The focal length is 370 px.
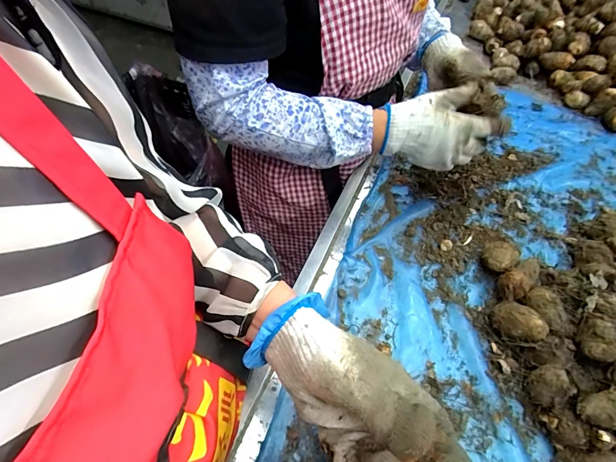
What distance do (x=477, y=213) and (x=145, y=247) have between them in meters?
0.53

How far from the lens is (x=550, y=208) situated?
0.61 meters

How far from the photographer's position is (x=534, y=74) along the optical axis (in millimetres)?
843

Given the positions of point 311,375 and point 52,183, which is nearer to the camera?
point 52,183

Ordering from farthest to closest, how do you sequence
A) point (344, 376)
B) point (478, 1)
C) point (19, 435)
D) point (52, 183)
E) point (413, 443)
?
point (478, 1) → point (344, 376) → point (413, 443) → point (52, 183) → point (19, 435)

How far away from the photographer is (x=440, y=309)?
1.618ft

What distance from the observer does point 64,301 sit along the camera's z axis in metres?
0.17

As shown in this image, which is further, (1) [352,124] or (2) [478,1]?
(2) [478,1]

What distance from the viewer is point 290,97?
1.513 ft

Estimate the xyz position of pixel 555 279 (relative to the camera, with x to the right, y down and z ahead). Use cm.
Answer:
(33.0, 6.5, 49.2)

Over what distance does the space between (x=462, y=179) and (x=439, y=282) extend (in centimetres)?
20.2

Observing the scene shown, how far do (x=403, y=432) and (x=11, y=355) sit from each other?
198 millimetres

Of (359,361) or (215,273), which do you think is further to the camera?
(215,273)

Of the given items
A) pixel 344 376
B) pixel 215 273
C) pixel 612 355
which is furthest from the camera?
pixel 612 355

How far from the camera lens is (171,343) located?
220 mm

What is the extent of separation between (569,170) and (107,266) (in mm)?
747

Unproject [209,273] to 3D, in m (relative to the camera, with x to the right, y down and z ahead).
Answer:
(-0.084, 0.036, 0.314)

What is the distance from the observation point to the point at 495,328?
463 millimetres

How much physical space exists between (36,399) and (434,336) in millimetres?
422

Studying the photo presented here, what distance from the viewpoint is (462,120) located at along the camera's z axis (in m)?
0.46

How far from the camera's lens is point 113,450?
0.570ft

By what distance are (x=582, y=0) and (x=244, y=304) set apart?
1077mm

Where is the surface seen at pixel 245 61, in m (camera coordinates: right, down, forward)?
(-0.069, -0.188, 0.409)
